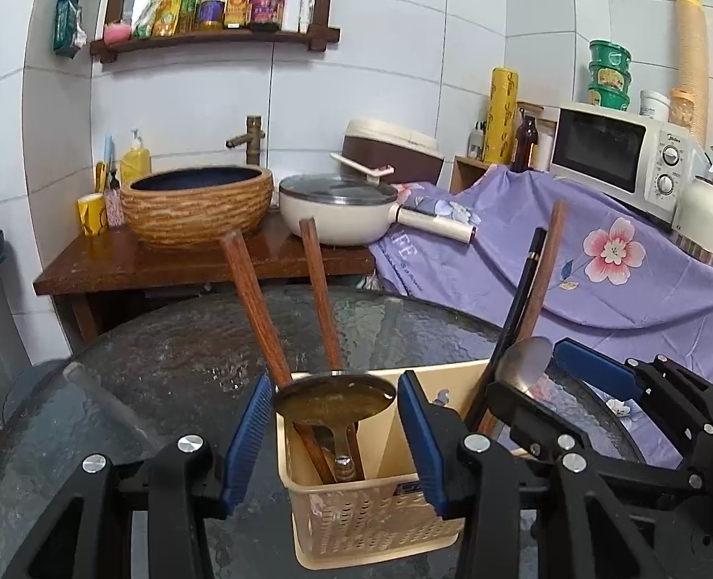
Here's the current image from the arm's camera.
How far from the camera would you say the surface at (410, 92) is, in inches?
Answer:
Roughly 41.5 in.
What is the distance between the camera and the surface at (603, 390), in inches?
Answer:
That's 5.7 in.
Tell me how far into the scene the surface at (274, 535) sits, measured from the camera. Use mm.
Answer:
Depth: 221 mm.
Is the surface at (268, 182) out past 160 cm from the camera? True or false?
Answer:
false
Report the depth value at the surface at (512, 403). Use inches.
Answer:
Around 5.1 in.
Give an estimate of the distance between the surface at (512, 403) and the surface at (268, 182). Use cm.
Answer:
I'd say 74.0 cm.
